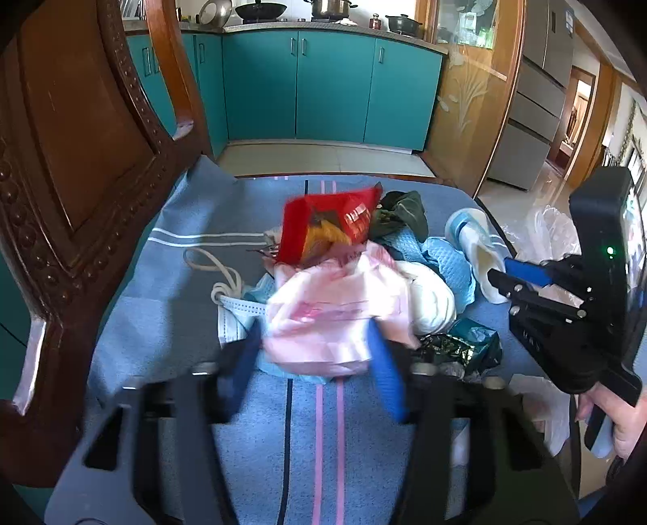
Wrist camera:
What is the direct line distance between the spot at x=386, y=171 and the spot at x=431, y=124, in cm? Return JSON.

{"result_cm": 56.9}

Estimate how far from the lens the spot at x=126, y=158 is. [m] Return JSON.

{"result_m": 0.170}

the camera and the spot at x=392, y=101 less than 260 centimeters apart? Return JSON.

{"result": true}

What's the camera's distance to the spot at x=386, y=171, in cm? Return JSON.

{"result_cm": 138.1}

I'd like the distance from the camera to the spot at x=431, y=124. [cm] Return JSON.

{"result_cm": 140.3}

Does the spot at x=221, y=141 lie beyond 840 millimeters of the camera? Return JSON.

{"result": true}

